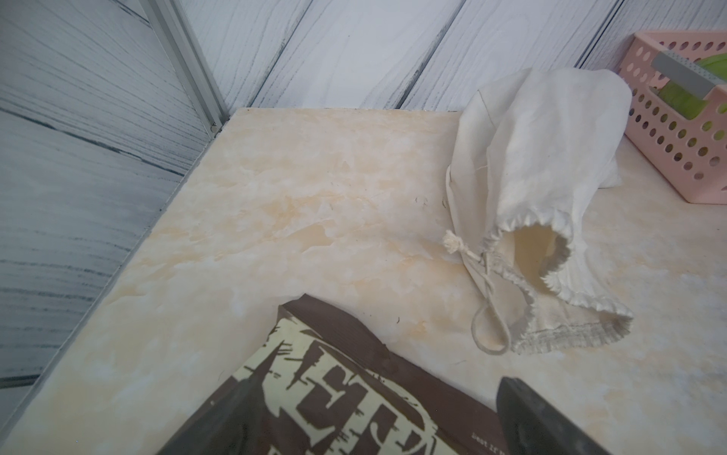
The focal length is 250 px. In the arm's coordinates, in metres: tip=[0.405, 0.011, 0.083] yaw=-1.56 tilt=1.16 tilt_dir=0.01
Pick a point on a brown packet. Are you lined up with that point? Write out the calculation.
Brown packet: pixel (345, 397)
Where the gripper would land if it went straight down: (372, 402)
Gap right in the picture ≈ -0.013 m
Gap up in the picture ≈ 0.001 m
Picture right, in the arm's axes = (cos(yaw), sin(yaw)) = (cos(-1.56), sin(-1.56)) = (0.011, -1.000)
Picture up, in the arm's axes = (-sin(yaw), cos(yaw)) = (1.000, 0.011)
Move = gap right × picture right + gap up × picture up = -0.013 × (0.011, -1.000) + 0.001 × (1.000, 0.011) = (0.001, 0.013) m
Goal = tip + move = (0.405, 0.011) + (0.001, 0.013) = (0.406, 0.024) m
Length of the move = √(0.001² + 0.013²) = 0.013 m
Lined up (within 0.02 m)? 0.013 < 0.02, so yes
